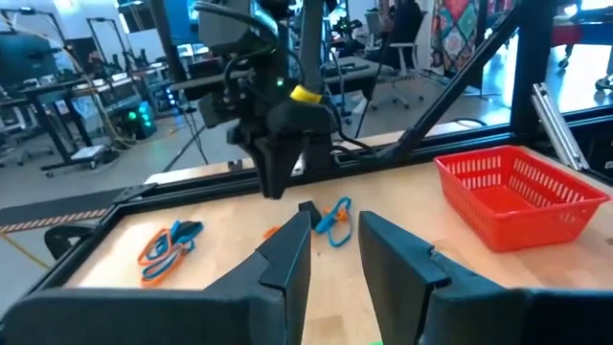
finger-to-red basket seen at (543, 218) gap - 11.4 inches.
